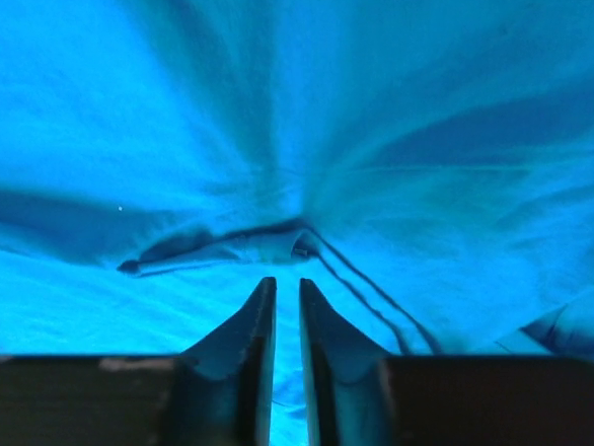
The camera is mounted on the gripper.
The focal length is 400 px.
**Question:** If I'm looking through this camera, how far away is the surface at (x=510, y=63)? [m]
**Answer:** 0.097 meters.

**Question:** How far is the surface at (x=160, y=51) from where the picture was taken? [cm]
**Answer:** 10.5 centimeters.

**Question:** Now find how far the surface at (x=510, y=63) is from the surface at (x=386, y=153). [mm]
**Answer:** 38 millimeters.

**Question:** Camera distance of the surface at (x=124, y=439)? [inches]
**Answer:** 1.2 inches.

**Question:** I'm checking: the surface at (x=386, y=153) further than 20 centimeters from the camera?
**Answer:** No.

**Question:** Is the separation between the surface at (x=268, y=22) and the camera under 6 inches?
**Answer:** Yes.

